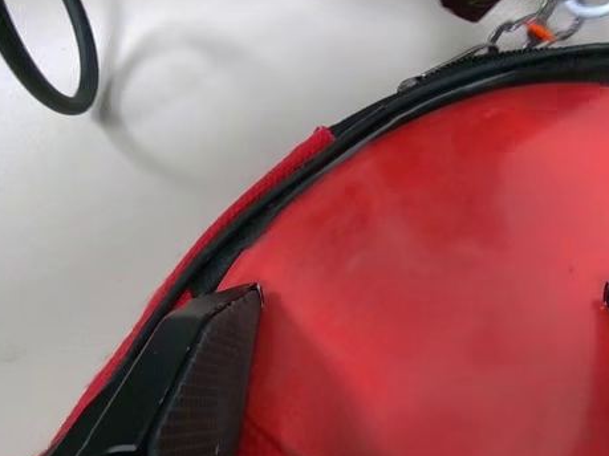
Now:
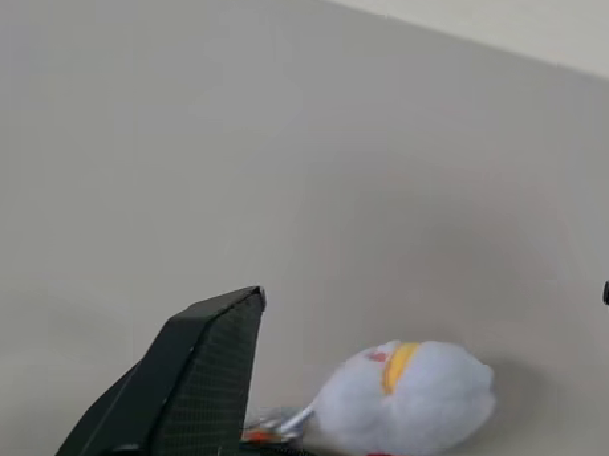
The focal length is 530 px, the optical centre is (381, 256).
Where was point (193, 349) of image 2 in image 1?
on the gripper
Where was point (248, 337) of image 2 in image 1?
on the gripper
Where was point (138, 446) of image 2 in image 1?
on the gripper
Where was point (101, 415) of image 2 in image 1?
on the gripper
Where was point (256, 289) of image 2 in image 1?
on the gripper
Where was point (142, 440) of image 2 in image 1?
on the gripper
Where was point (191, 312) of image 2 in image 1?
on the gripper
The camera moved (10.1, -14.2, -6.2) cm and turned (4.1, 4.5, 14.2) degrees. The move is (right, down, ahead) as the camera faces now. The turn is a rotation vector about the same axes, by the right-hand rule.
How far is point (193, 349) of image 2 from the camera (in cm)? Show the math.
Same point in image 1: it moves with the camera, so can't triangulate
Depth ≈ 7.2 cm
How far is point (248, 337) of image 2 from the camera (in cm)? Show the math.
Same point in image 1: it moves with the camera, so can't triangulate
Depth ≈ 9.7 cm
